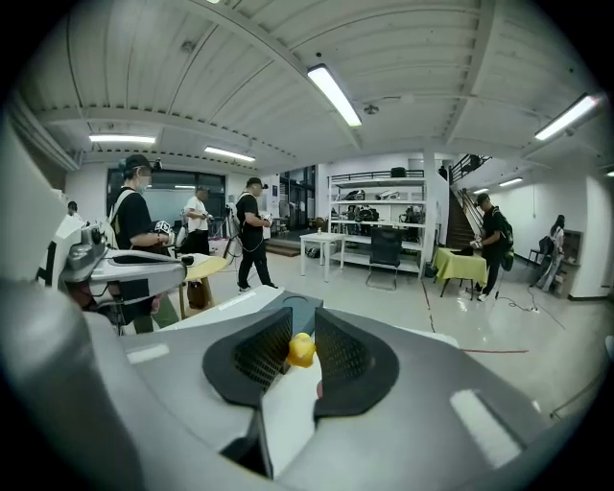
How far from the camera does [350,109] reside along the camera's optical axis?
1.47 meters

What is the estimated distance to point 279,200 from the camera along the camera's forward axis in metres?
5.86

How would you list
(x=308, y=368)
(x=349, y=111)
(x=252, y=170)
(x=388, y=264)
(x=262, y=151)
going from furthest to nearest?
(x=252, y=170)
(x=262, y=151)
(x=388, y=264)
(x=349, y=111)
(x=308, y=368)

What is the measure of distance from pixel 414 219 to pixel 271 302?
5.16 m

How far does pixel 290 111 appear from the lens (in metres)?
1.97

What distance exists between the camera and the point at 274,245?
4.73m

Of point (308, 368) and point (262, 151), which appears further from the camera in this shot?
point (262, 151)

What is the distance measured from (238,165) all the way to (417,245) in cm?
572.6

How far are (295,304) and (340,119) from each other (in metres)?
2.68

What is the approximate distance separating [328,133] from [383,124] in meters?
1.15

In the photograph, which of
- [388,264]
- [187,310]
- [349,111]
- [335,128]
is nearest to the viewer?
[187,310]

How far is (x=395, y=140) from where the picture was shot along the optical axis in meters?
2.60

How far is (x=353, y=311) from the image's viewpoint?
168.2 centimetres

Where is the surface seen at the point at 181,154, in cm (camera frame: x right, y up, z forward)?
(-343.9, 235.6, 293.2)

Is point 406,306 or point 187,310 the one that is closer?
point 187,310

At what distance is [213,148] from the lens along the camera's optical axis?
2.41 metres

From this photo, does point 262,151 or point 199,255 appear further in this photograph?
point 262,151

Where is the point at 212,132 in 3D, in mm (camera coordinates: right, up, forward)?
(-1783, 2047, 2108)

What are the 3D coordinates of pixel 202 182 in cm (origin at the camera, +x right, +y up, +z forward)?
(-350.6, 194.5, 414.9)

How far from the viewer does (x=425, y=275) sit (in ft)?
7.95

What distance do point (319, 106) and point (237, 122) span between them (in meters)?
1.53

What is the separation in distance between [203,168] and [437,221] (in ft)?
25.57

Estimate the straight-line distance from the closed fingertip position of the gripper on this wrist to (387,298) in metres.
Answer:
2.29

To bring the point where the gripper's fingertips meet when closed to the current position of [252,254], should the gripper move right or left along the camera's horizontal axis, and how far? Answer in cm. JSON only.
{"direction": "left", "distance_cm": 68.8}

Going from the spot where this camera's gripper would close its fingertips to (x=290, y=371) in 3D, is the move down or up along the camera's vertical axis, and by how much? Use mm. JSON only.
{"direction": "down", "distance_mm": 261}

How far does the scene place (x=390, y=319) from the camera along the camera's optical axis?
1.45 meters

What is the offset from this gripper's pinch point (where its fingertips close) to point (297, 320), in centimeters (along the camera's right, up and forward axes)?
(-1.5, -17.0, 25.9)
